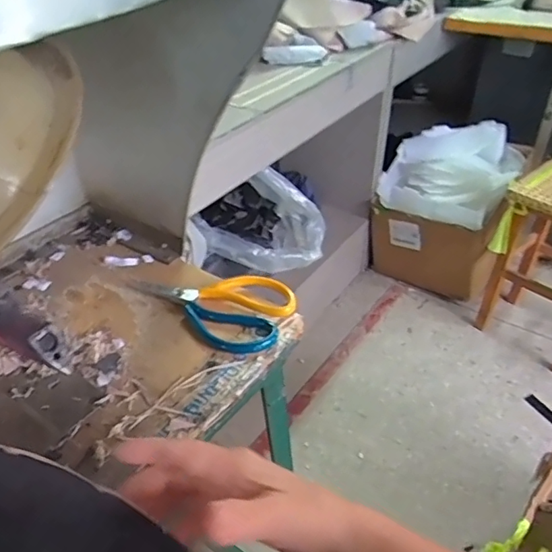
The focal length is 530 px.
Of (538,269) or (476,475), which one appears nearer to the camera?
(476,475)

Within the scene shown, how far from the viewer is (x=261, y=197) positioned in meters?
1.362

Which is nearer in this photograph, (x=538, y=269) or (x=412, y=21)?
(x=412, y=21)

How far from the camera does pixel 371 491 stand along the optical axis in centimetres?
121.9

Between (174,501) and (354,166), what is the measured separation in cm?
155.1

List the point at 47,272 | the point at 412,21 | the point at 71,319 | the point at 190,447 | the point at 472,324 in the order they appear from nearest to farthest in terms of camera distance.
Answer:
1. the point at 190,447
2. the point at 71,319
3. the point at 47,272
4. the point at 412,21
5. the point at 472,324

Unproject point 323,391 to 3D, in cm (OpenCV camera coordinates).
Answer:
(13.4, 33.1, 149.6)

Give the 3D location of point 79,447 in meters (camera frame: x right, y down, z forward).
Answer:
(-0.161, 0.141, 0.418)

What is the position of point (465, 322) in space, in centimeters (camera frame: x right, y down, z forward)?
(60.5, 15.1, 171.5)

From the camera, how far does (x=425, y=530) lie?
117.7 cm

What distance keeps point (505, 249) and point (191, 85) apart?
4.072ft

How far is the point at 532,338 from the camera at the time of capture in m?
1.671

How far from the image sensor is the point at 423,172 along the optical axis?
180.0 centimetres

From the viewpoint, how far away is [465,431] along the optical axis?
138.2 centimetres

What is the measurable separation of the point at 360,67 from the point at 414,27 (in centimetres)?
18.2

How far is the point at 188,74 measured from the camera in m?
0.495

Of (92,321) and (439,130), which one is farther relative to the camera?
(439,130)

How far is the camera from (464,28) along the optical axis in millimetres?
1705

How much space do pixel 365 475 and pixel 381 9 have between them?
3.884 feet

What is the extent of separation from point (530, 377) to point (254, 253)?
2.888ft

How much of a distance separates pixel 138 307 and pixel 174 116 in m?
0.202

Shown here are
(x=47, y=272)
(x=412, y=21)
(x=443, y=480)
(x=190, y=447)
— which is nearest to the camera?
(x=190, y=447)

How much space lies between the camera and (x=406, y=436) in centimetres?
138.1
